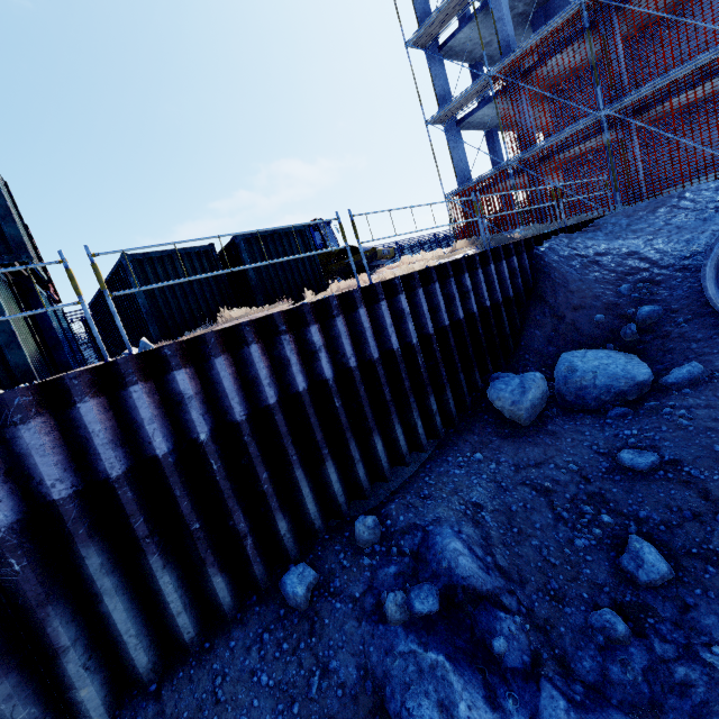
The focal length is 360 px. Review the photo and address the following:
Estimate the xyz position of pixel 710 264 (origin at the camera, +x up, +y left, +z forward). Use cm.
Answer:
(157, -579, 593)

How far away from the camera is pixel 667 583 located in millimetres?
4059

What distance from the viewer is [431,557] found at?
483 cm

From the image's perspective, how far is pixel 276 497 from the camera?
5172mm

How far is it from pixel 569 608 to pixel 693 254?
8.32 meters

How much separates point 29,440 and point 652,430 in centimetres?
805

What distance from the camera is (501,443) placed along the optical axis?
655 centimetres

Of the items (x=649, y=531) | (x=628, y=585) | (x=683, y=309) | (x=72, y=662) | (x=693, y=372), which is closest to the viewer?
(x=72, y=662)

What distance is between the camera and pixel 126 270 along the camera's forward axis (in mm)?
9062

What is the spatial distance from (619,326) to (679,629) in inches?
231

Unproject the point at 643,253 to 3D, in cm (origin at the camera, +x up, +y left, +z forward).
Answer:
(263, -703, 891)

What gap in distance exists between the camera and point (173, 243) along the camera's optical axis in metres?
4.89

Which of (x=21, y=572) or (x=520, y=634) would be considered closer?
(x=21, y=572)

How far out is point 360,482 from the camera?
19.7 ft

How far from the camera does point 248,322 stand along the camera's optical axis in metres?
5.03

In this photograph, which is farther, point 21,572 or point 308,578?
point 308,578

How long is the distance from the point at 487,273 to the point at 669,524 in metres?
5.69

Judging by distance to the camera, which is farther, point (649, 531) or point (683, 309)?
point (683, 309)

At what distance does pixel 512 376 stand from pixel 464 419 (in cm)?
131

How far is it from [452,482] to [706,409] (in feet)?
12.7

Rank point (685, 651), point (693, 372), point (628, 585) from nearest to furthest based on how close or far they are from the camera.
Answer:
point (685, 651) < point (628, 585) < point (693, 372)

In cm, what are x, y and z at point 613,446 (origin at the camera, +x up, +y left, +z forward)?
(-136, -397, 561)

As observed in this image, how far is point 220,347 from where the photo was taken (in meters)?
4.82
